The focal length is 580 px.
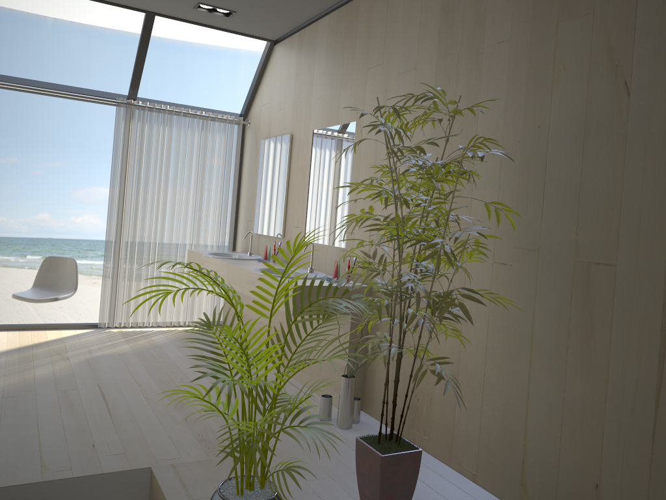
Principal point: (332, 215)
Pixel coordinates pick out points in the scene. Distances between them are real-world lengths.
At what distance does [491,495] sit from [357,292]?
135cm

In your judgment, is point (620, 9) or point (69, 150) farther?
point (69, 150)

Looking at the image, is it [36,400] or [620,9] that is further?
[36,400]

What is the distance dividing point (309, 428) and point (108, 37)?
14.8m

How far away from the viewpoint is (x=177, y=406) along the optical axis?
11.1 ft

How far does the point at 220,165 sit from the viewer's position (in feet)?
18.6

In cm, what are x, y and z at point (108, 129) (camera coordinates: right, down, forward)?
(-575, -218, 1472)

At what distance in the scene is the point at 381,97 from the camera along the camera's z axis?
3643mm

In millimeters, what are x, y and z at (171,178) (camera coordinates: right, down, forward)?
(-1531, -347, 5455)

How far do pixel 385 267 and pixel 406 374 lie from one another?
1159 millimetres

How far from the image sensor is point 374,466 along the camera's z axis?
2296 millimetres

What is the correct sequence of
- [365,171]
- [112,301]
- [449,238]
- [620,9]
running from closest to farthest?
[449,238], [620,9], [365,171], [112,301]

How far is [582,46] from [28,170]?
14416 mm

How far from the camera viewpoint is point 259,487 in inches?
80.5

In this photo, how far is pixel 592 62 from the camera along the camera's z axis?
7.53ft

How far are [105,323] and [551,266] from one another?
4.12m

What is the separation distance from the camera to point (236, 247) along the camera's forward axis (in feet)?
19.1

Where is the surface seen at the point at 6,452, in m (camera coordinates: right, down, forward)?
(-1.48, 1.08, 2.62)

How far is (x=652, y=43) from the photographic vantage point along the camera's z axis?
208 centimetres

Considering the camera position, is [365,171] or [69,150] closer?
[365,171]

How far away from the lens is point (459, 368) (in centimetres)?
284

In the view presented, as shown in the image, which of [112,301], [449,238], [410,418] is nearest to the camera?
[449,238]

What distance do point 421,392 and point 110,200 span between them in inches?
135
